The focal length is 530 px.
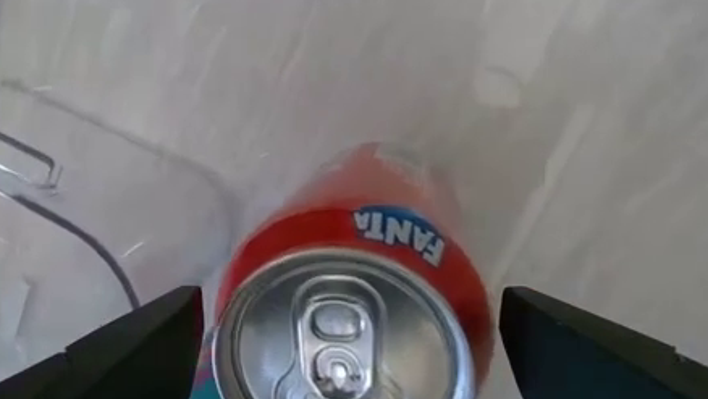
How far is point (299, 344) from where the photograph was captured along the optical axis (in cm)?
9.8

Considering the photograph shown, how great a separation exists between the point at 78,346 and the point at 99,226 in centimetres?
18.6

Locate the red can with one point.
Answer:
(348, 354)

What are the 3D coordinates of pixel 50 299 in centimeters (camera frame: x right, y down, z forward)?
(-15.5, 5.1, 25.3)

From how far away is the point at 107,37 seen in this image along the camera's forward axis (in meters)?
0.218

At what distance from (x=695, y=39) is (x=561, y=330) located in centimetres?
15.7

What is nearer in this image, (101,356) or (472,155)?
(101,356)

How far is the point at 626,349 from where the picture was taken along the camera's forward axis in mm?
78

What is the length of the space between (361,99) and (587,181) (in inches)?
3.69

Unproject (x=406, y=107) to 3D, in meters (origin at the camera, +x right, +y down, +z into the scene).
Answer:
(0.020, -0.036, 0.211)

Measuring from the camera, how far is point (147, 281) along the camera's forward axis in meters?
0.244

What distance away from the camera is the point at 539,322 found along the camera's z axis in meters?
0.094

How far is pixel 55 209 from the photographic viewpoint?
0.240 metres

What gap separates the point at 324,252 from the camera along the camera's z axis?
0.093 m

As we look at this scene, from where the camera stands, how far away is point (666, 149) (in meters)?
0.204

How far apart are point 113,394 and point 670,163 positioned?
208 mm

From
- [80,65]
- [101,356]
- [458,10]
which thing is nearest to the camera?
[101,356]

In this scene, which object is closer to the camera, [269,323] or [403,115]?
[269,323]
